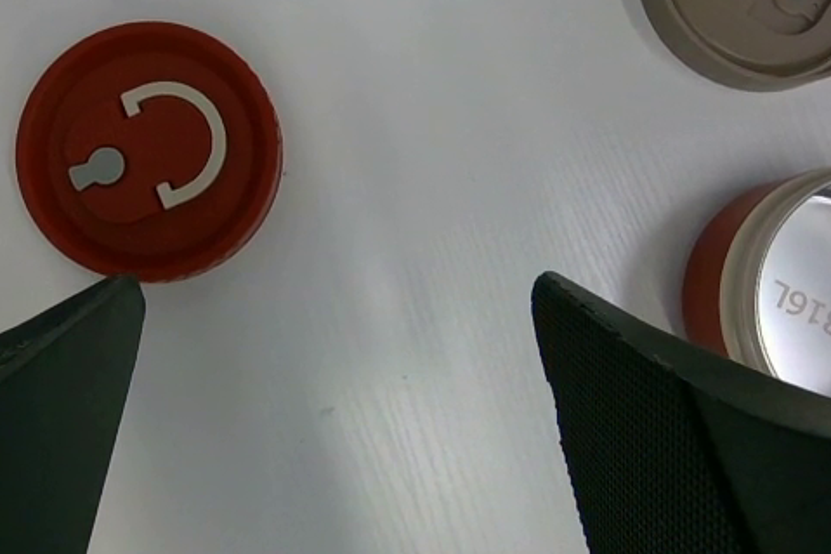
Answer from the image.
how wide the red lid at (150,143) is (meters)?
0.114 m, roughly.
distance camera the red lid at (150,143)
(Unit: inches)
Looks like 11.6 in.
